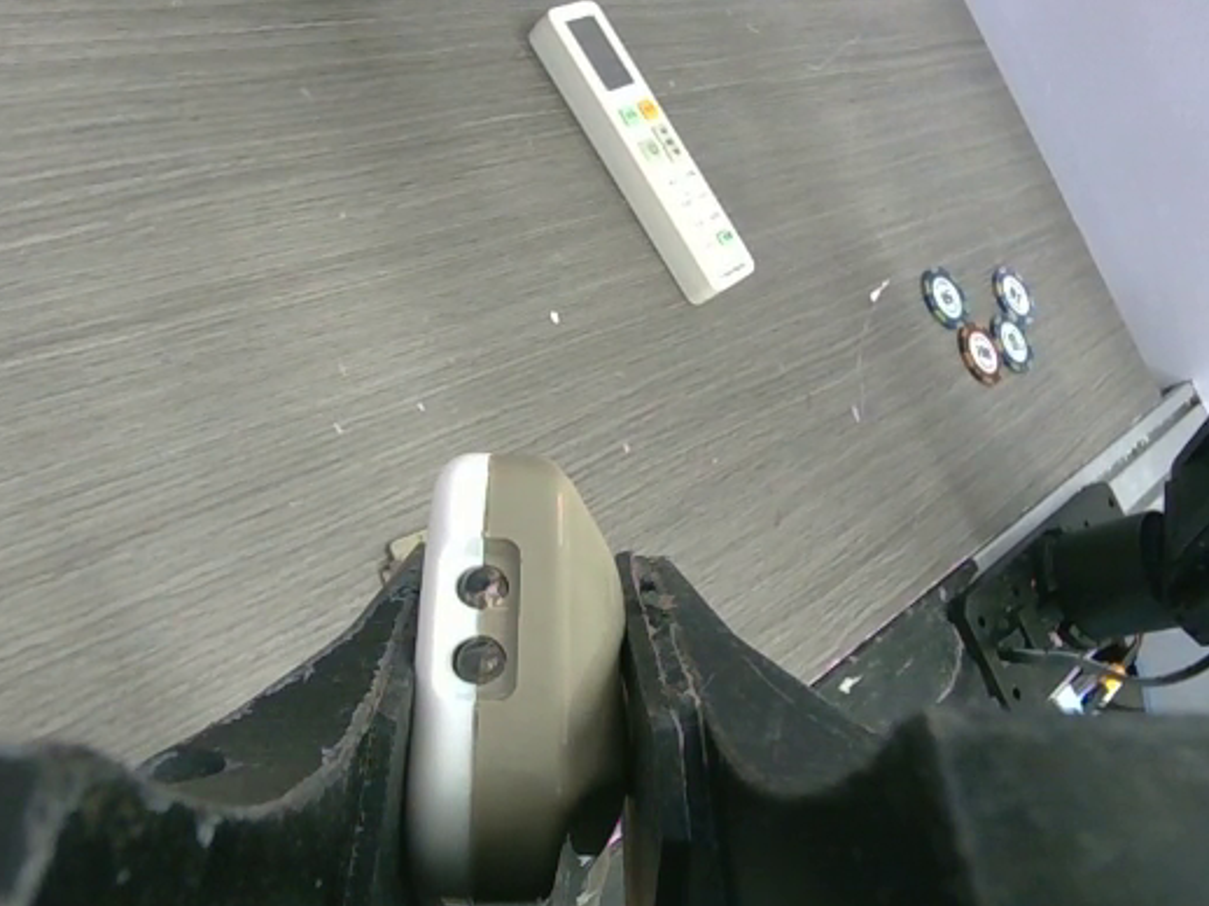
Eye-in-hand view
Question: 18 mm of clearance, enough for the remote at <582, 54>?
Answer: nope

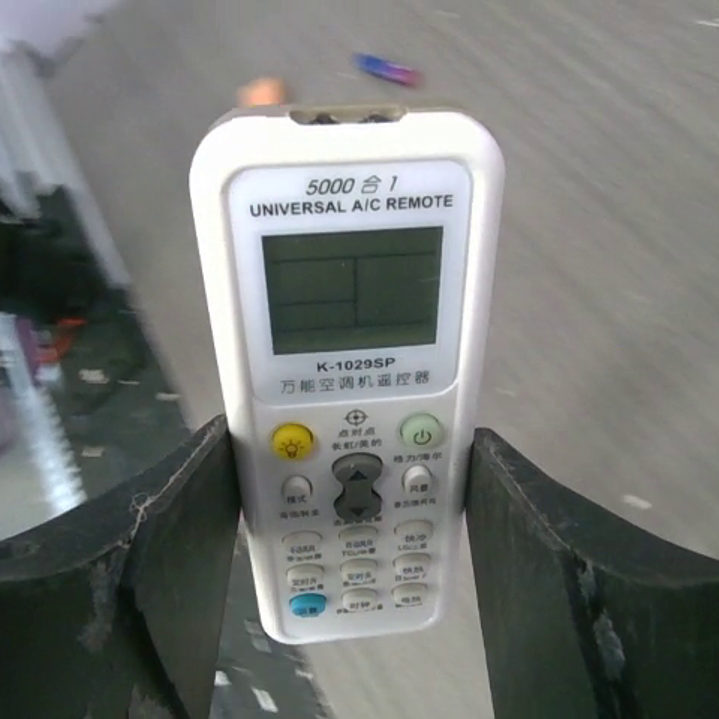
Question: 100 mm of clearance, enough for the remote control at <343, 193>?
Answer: yep

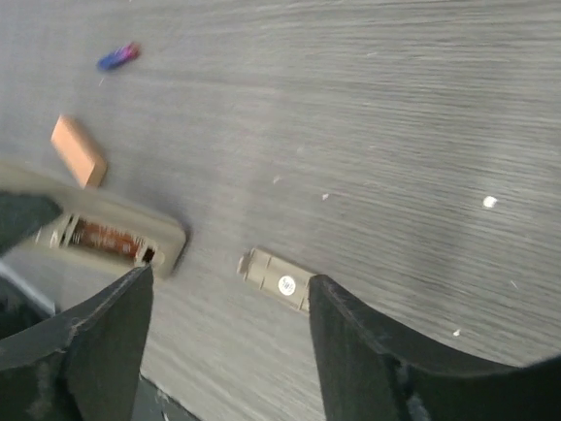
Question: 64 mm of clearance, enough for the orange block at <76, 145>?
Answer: yep

